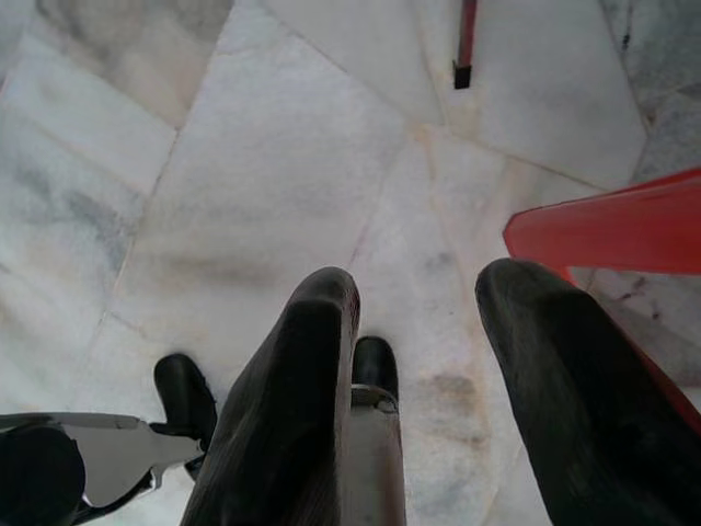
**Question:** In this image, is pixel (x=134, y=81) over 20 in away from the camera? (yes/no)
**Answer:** Yes.

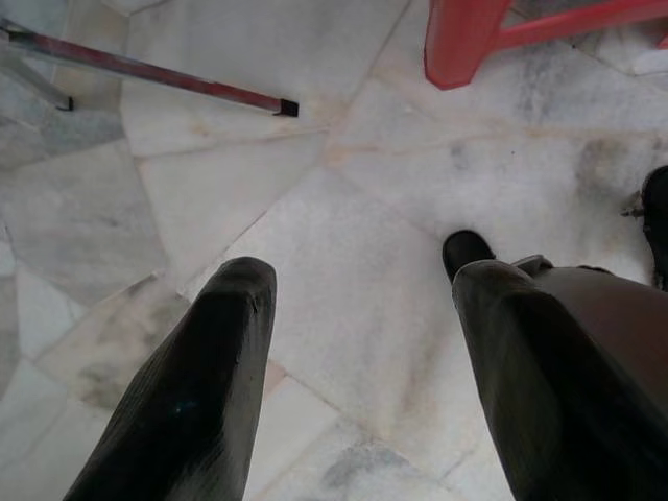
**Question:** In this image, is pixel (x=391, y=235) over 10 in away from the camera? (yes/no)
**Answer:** Yes.

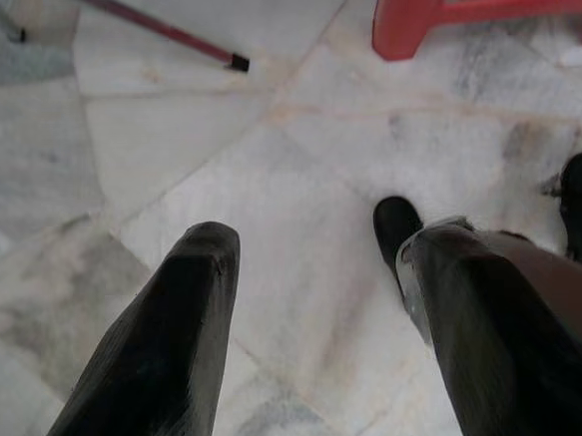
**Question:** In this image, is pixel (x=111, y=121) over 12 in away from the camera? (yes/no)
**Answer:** Yes.

